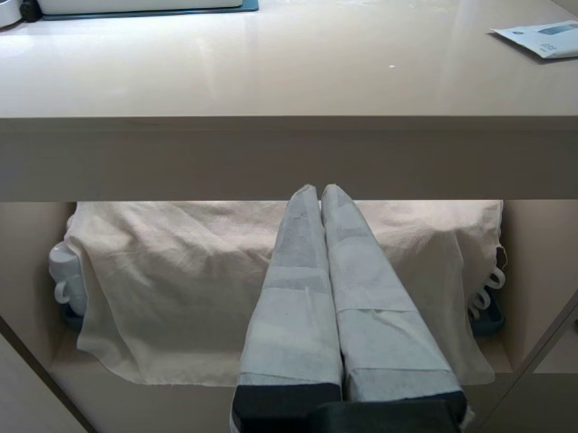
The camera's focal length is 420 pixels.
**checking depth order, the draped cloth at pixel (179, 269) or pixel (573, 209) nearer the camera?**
Pixel (573, 209).

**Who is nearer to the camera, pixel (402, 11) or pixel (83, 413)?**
Pixel (402, 11).

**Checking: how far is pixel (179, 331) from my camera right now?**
29.1 inches.

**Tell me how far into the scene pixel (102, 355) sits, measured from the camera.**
28.7 inches.

